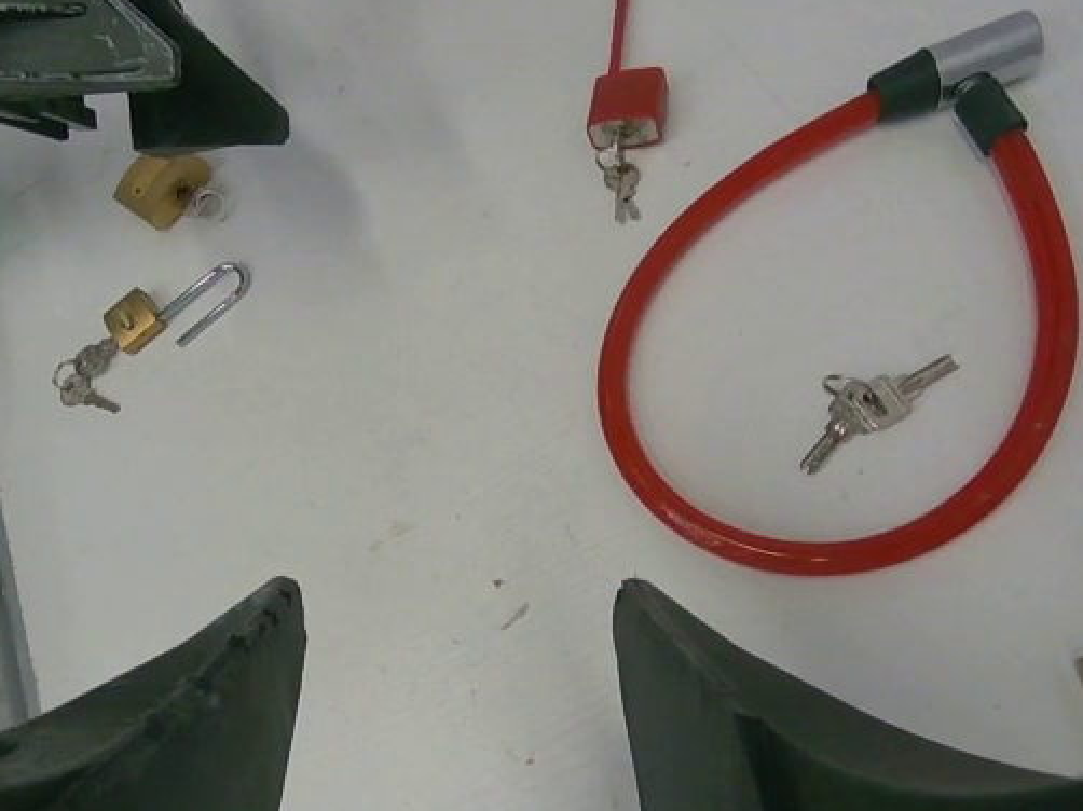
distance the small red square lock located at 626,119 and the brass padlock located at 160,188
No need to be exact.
26 cm
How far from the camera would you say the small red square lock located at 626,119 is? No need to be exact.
38 cm
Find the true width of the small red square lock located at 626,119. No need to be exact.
3 cm
